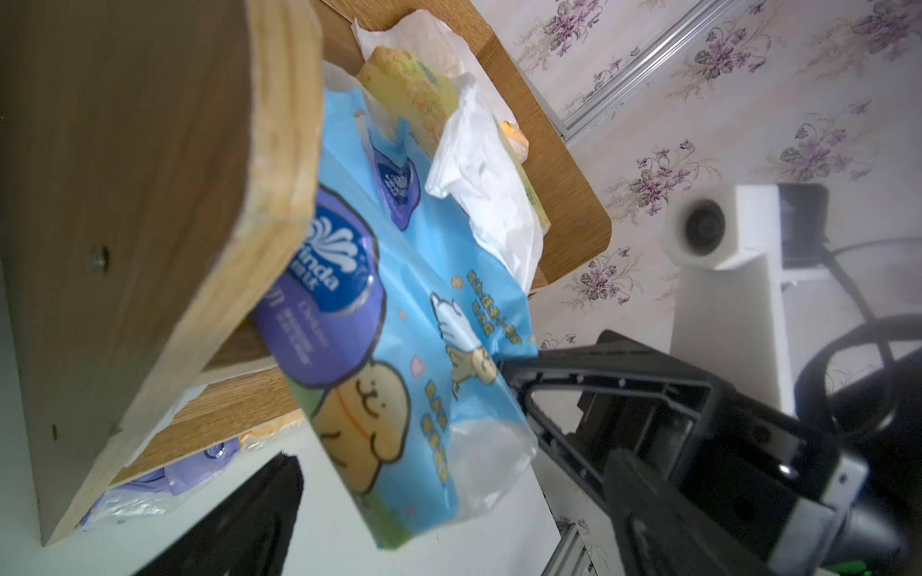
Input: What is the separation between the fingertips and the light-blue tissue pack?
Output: 4.8 cm.
